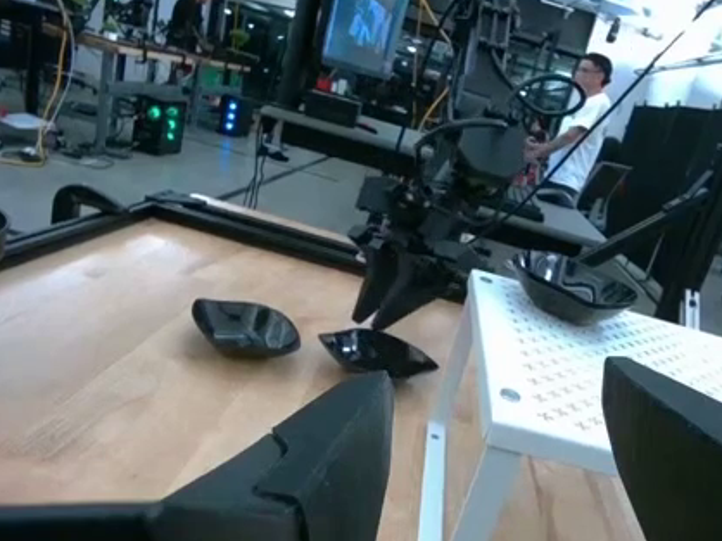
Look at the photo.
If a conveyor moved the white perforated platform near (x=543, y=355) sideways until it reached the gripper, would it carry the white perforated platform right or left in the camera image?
Left.
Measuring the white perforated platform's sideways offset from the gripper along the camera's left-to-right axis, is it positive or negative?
Positive.
